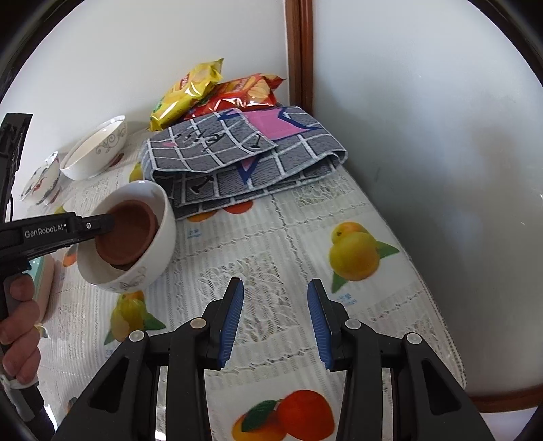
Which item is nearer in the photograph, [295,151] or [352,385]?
[352,385]

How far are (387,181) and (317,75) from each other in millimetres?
315

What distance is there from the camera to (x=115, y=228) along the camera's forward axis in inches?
6.66

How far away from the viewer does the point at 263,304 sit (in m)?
0.17

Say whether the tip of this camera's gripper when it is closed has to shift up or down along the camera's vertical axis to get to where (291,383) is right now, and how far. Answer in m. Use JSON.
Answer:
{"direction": "down", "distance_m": 0.083}

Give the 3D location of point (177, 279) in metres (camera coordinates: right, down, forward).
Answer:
(-0.097, 0.048, 0.188)

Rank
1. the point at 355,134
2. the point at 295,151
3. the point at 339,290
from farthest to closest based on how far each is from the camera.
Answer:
1. the point at 355,134
2. the point at 295,151
3. the point at 339,290

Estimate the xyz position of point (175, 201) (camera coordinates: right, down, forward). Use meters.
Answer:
(-0.113, -0.034, 0.216)

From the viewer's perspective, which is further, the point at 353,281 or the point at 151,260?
the point at 353,281

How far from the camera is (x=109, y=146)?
286 millimetres

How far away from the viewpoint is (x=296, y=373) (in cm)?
13.7

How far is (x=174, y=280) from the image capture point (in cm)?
18.7

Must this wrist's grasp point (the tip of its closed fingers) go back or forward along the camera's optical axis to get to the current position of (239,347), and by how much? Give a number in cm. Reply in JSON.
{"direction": "forward", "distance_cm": 2.2}

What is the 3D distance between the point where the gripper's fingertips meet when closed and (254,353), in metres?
0.07

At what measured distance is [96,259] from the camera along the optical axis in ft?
0.51

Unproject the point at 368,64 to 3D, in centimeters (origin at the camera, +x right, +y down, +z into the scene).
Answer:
(16.1, -29.2, 25.3)

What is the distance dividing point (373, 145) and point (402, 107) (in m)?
0.11

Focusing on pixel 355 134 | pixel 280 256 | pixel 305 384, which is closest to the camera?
pixel 305 384

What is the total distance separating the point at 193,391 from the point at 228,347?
30 mm

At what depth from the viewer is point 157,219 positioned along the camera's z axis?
184mm

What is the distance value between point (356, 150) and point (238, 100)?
26.1cm

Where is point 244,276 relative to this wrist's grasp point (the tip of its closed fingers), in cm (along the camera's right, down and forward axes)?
(-3.0, 0.5, 5.8)

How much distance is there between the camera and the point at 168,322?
0.534ft

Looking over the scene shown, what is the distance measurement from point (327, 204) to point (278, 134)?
119 millimetres

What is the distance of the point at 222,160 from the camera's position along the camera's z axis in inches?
9.19

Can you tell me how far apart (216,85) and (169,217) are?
1.116 feet

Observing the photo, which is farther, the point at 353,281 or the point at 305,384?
the point at 353,281
